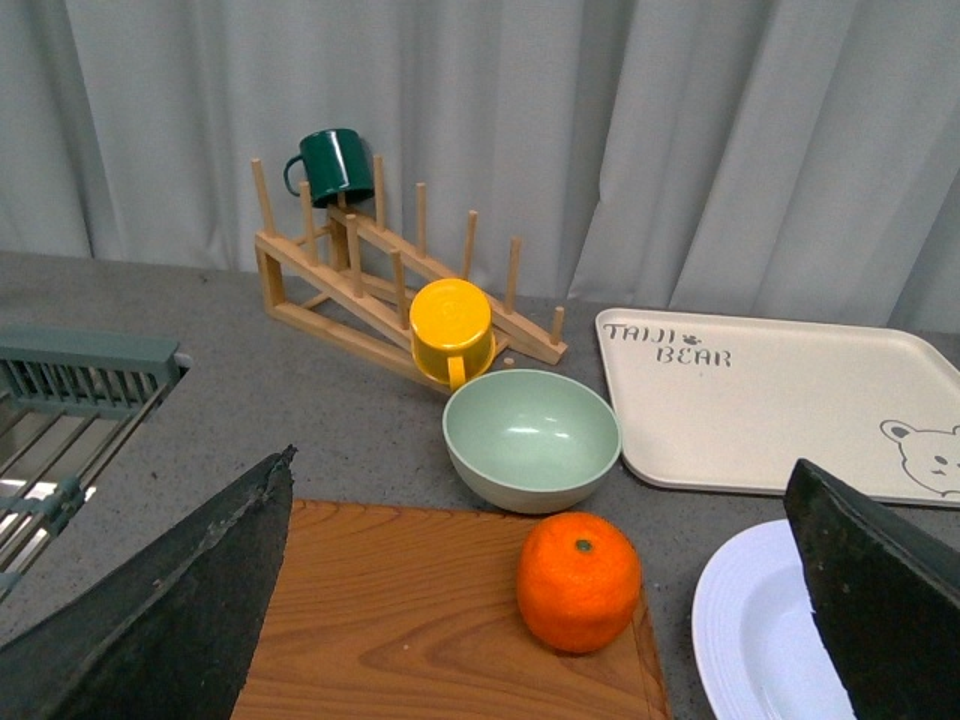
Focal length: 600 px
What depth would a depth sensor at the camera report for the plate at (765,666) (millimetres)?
Maybe 362 mm.

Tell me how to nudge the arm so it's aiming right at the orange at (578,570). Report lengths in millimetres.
45 mm right and 195 mm down.

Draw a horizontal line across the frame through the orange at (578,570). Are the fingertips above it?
Yes.

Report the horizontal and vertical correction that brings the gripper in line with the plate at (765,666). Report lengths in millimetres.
165 mm right and 271 mm down in the gripper frame.

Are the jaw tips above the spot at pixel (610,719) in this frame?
Yes.

